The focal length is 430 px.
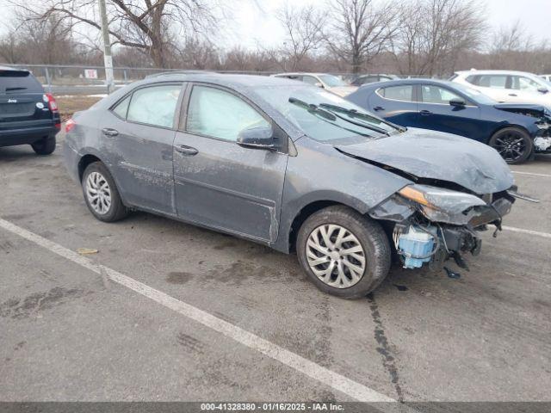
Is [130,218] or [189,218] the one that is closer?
[189,218]

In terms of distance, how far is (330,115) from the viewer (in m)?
3.90

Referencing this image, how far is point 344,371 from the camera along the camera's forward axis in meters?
2.50

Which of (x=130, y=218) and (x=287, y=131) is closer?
(x=287, y=131)

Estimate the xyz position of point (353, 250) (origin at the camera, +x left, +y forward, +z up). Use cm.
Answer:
(-56, 310, -32)

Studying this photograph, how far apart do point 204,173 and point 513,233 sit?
3334 millimetres

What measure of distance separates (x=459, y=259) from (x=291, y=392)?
159 cm

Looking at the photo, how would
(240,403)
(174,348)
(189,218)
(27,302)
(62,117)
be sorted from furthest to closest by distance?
1. (62,117)
2. (189,218)
3. (27,302)
4. (174,348)
5. (240,403)

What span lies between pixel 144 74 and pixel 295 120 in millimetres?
20372

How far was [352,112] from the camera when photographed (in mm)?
4270

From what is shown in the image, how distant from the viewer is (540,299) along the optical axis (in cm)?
326

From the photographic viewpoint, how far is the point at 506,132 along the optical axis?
7.93 meters

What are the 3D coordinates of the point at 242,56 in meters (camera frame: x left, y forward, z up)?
(2.85, 36.91, 12.91)

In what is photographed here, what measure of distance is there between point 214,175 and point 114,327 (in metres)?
1.45

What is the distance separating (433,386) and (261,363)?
0.98m

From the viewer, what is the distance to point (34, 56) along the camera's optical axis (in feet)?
101

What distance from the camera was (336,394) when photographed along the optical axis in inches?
91.4

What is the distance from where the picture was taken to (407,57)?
108ft

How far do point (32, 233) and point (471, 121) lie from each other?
7322 mm

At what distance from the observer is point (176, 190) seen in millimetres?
3971

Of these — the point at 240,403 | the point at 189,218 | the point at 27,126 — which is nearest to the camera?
the point at 240,403

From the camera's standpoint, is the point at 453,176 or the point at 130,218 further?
the point at 130,218

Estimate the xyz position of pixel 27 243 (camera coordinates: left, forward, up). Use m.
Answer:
(2.43, 4.20, -0.37)
